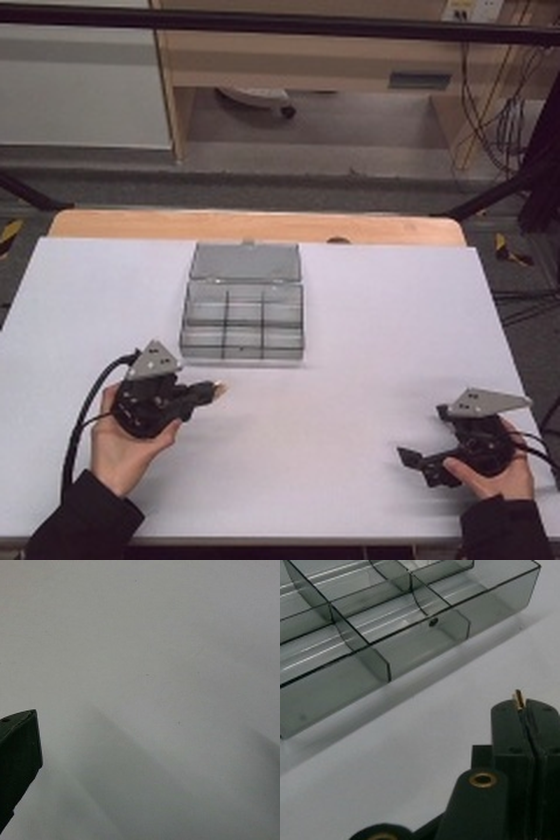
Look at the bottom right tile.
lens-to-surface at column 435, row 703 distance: 19.8 cm.
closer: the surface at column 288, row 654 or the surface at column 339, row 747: The surface at column 339, row 747.
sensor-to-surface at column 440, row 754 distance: 17.8 cm.
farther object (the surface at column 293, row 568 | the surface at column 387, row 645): The surface at column 293, row 568.
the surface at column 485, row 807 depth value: 6.1 cm.
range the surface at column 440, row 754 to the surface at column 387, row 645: 6.3 cm.
